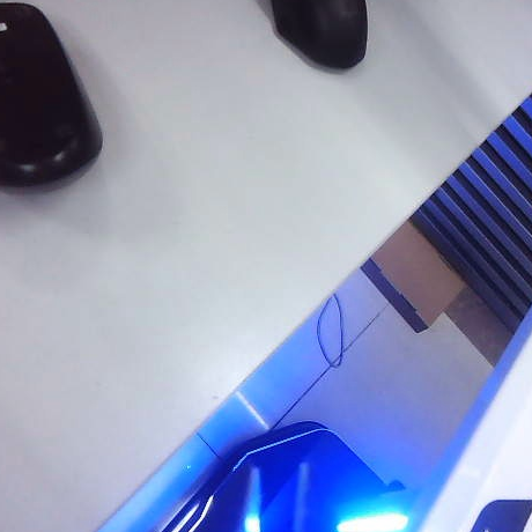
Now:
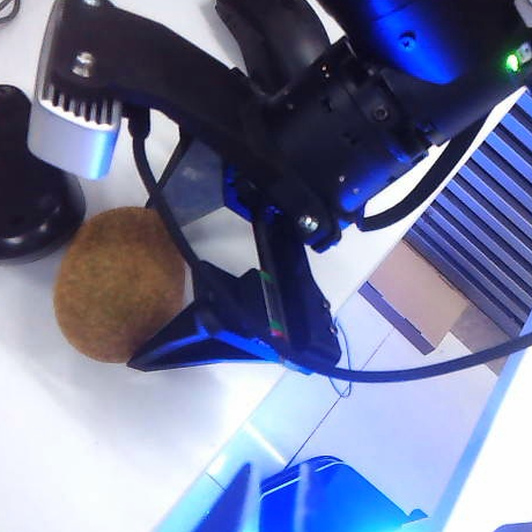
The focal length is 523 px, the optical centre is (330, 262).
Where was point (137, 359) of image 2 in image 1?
moved
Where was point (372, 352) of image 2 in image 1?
[366, 325]
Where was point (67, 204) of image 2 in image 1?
[84, 138]
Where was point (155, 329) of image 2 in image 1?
moved
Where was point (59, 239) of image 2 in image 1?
[73, 174]
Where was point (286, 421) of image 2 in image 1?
[274, 385]
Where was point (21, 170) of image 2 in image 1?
[38, 95]
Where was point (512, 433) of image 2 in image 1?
[512, 412]
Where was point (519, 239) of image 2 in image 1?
[524, 226]
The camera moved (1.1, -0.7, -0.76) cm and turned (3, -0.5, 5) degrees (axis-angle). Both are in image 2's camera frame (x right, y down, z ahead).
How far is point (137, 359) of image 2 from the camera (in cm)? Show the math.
Match in image 1: it moved, so can't triangulate
Depth ≈ 22.3 cm
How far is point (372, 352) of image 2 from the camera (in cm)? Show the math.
Match in image 1: (366, 325)
Lens distortion: small
With the camera's turn undone = (366, 325) rotated by (-3, 0.5, -5) degrees = (377, 349)
Shift in x = 377 − 372 = 5 px, too small to triangulate
Depth ≈ 116.9 cm
